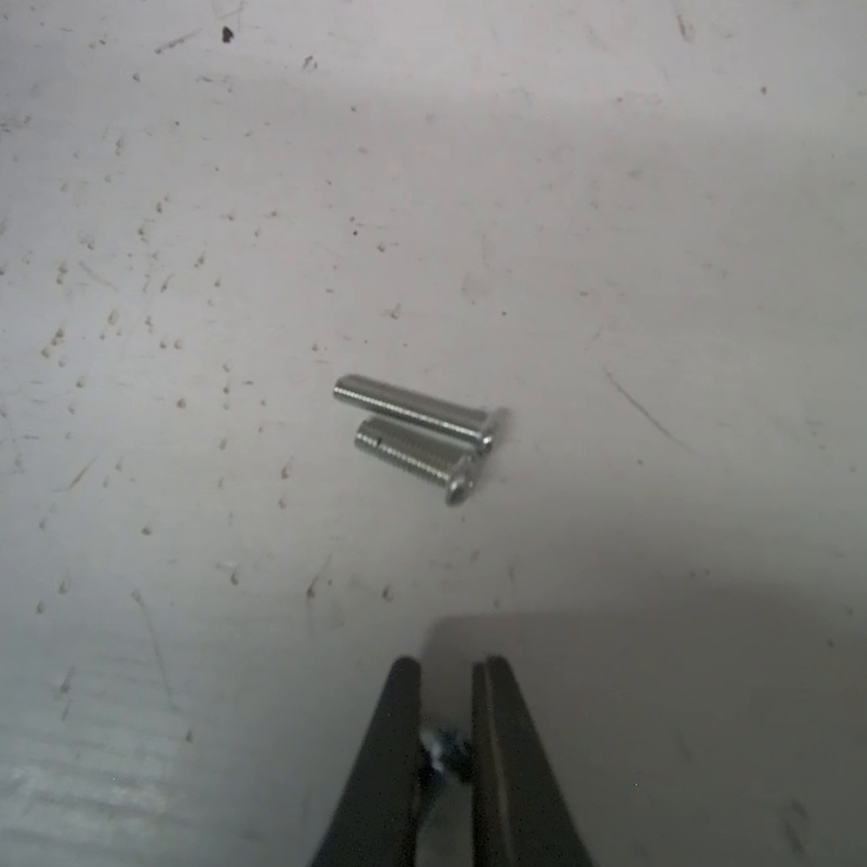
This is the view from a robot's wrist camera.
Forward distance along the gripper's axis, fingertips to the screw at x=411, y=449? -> 1.0 inches.
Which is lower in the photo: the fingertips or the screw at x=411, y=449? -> The fingertips.
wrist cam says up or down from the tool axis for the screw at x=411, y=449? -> Up.
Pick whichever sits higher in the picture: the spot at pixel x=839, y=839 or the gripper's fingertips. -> The gripper's fingertips.
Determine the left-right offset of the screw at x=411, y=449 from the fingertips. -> 0.3 inches left.
